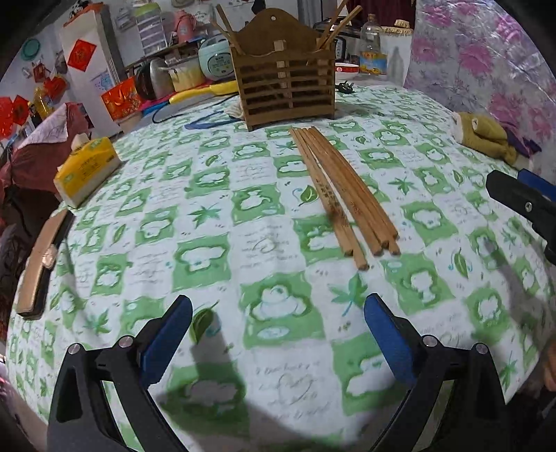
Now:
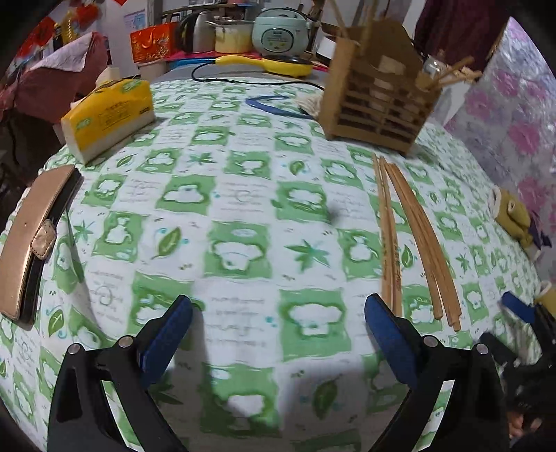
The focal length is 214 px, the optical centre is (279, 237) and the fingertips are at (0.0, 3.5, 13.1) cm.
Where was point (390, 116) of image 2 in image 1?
[296, 88]
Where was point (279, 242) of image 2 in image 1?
[184, 213]
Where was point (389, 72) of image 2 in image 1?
[272, 53]
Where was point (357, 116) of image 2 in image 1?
[264, 102]
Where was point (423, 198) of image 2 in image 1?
[344, 143]
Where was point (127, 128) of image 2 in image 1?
[101, 174]
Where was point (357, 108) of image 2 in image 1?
[261, 94]
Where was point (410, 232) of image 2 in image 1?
[318, 173]
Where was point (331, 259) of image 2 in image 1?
[222, 213]
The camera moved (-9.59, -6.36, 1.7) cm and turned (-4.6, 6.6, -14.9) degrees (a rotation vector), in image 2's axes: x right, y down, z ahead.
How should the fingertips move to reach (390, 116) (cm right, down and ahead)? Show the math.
Same point in image 1: (296, 88)
Lens distortion: too large to triangulate
Depth ≈ 22.4 cm
Right of the camera ≈ 14.8 cm
Down from the camera ≈ -16.0 cm
From the fingertips = (right, down, depth) - fingertips = (14.8, -16.0, 22.4) - (0.0, 3.5, 13.1) = (14.8, -19.5, 9.3) cm
If I closed now, would that point be between the fingertips? no
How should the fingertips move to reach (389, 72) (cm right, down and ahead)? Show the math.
Same point in image 1: (272, 53)
Lens distortion: too large to triangulate
Depth ≈ 16.9 cm
Right of the camera ≈ 12.9 cm
Down from the camera ≈ -19.2 cm
From the fingertips = (right, down, depth) - fingertips = (12.9, -19.2, 16.9) - (0.0, 3.5, 13.1) = (12.9, -22.7, 3.8) cm
If I closed now, would that point be between the fingertips? no
